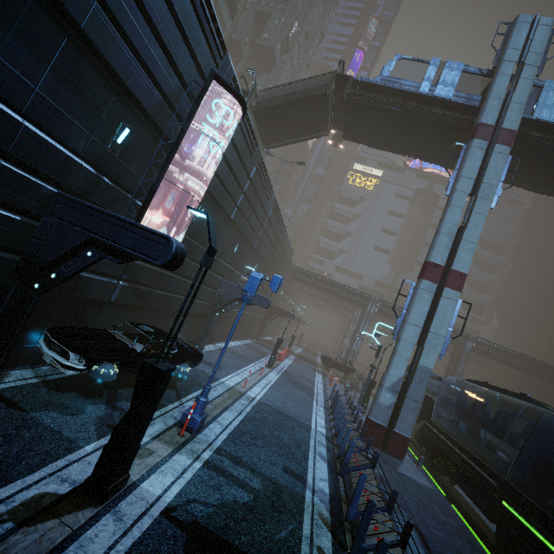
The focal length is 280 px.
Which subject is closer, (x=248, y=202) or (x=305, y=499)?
(x=305, y=499)

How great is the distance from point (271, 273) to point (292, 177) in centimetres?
5230

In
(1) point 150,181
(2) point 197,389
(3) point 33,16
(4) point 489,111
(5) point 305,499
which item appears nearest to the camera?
(3) point 33,16

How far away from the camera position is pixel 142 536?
468cm

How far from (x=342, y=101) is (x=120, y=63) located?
61.3ft

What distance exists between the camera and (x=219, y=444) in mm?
8383

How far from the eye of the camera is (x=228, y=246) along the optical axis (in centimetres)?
1800

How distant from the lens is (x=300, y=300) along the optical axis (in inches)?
2820

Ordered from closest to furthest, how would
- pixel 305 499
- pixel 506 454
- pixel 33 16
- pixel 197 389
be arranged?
pixel 33 16 → pixel 305 499 → pixel 197 389 → pixel 506 454

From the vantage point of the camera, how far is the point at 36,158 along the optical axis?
6.23m

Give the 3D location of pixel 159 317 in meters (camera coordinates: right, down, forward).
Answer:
(-5.79, 1.99, 13.67)

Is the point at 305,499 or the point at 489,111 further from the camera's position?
the point at 489,111

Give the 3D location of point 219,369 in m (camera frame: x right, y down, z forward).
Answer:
(-3.33, 5.34, 16.05)

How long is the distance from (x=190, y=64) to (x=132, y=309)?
931 centimetres

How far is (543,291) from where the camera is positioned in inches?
2518

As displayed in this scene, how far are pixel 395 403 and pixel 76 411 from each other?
13.8 m

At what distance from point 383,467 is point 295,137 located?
24.1 metres

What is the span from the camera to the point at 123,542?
445 cm

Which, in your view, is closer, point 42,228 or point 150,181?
point 42,228

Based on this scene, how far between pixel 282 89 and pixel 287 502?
952 inches

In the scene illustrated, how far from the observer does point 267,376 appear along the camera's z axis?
19.1 m

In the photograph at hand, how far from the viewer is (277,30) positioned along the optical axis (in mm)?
43594

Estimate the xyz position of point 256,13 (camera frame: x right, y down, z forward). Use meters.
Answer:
(-3.37, -43.68, 45.91)
